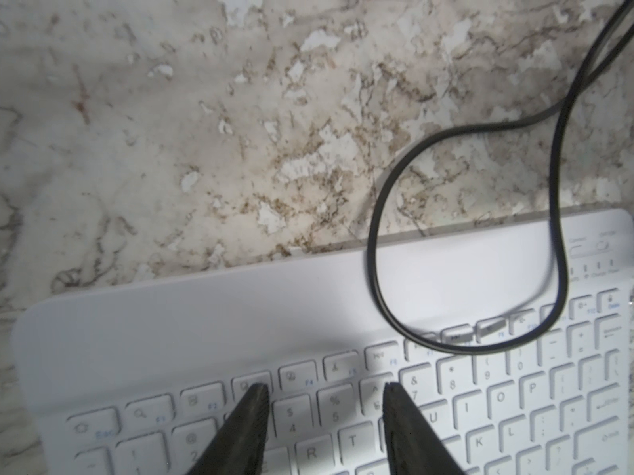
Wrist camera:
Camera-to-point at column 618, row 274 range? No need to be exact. Roughly 112 mm.
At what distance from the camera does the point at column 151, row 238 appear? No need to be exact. Looks like 82 mm.
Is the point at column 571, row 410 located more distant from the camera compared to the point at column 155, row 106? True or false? true
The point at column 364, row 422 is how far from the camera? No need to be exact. Around 96 mm.
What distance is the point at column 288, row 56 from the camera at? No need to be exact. Depth: 85 mm.
